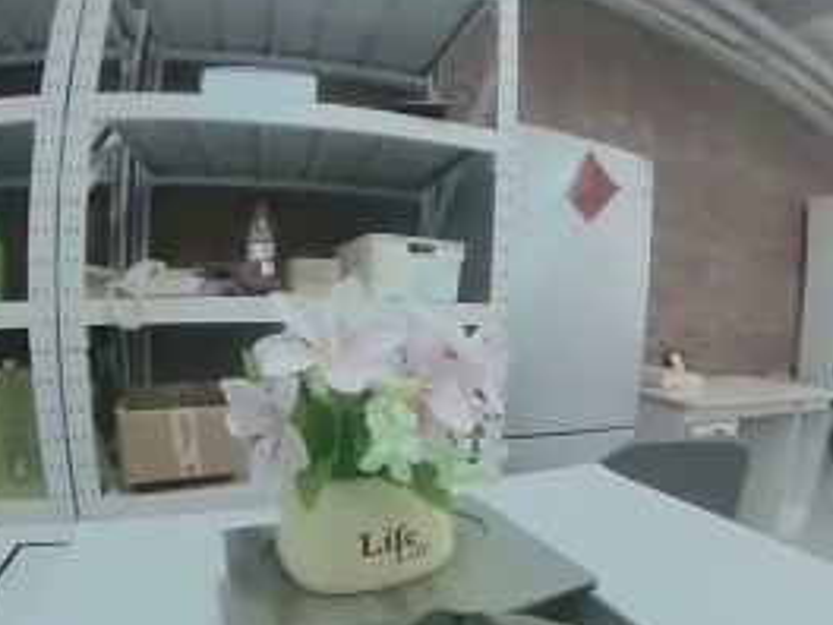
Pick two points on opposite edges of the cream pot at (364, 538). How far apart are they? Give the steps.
True size ≈ 11.9 cm
Edge pixels: (275, 533), (452, 540)
Size in the image = sqrt((452 - 275)^2 + (540 - 533)^2) = 177 px
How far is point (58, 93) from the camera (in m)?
0.712
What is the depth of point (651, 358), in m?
2.256
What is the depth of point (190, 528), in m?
0.464
